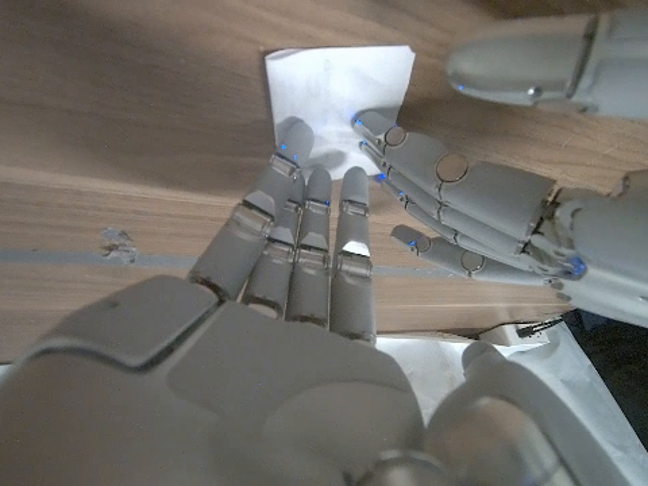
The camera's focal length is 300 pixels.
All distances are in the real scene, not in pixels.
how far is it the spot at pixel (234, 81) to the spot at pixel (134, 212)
9.9 cm
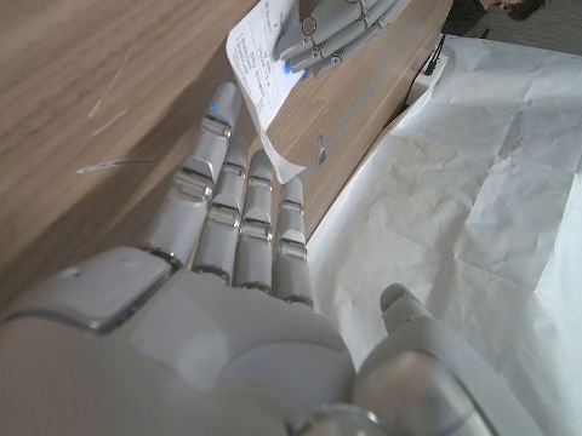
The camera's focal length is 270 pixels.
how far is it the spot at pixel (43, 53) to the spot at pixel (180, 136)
6.7 cm
